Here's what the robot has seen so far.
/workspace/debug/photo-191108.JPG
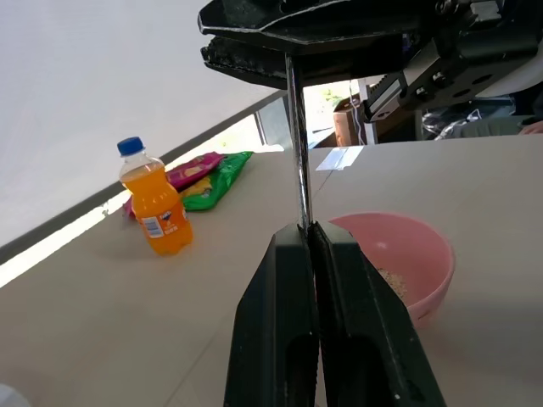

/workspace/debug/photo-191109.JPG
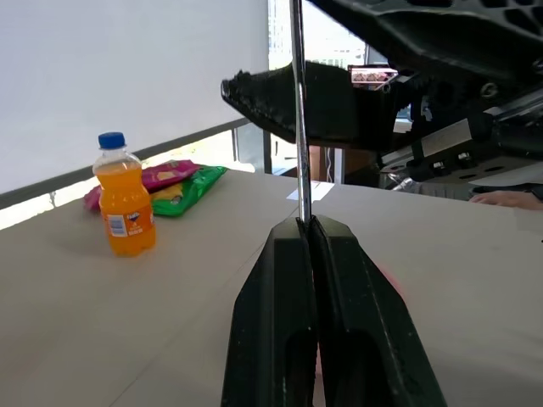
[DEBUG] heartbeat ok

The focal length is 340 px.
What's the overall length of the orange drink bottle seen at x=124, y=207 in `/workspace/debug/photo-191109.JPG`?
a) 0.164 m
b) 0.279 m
a)
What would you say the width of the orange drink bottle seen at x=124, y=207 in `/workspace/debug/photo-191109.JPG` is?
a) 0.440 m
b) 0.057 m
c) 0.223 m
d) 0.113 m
b)
